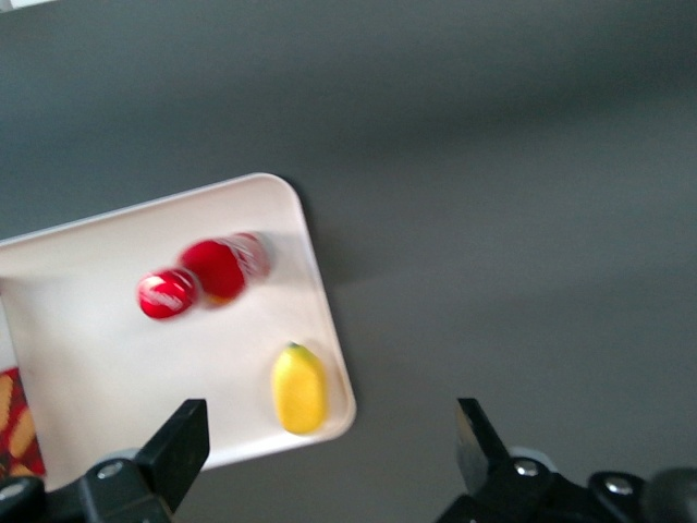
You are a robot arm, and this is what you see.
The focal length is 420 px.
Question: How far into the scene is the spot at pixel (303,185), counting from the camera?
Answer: around 396mm

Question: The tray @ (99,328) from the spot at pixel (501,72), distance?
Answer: around 455mm

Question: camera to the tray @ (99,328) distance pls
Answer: around 406mm

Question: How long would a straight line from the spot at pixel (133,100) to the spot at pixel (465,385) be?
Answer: around 418mm

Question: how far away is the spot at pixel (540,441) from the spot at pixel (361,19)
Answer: around 449mm

